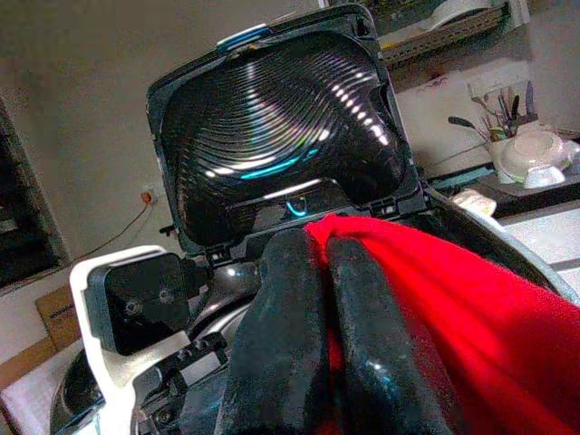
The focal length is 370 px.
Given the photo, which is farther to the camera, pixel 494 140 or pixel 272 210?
pixel 494 140

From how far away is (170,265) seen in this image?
187mm

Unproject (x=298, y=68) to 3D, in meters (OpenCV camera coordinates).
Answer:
(0.014, -0.246, 0.623)

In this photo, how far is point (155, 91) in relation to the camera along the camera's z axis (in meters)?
0.67

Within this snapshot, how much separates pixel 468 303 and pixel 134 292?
0.14m

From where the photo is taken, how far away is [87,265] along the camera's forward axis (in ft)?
0.56

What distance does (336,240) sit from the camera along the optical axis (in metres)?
0.09

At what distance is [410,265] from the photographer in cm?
8.8

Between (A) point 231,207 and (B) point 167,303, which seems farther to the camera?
(A) point 231,207

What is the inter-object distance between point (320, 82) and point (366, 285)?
0.61 m

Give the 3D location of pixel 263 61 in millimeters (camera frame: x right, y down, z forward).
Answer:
(-46, -258, 621)

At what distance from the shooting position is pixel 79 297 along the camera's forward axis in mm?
166

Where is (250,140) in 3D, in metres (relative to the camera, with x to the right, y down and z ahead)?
(-0.071, -0.129, 0.655)

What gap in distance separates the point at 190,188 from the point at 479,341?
0.66 m

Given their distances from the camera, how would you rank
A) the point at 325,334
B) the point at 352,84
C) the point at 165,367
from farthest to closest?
the point at 352,84 → the point at 165,367 → the point at 325,334

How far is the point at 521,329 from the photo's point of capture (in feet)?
0.25

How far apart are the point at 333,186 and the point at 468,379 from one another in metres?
0.60

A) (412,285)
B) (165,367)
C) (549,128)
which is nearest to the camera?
(412,285)

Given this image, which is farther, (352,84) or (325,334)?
(352,84)

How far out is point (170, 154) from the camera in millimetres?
688

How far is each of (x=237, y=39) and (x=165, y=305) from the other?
0.54 m

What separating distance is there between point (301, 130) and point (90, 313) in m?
0.53

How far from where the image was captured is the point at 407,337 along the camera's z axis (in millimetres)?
61
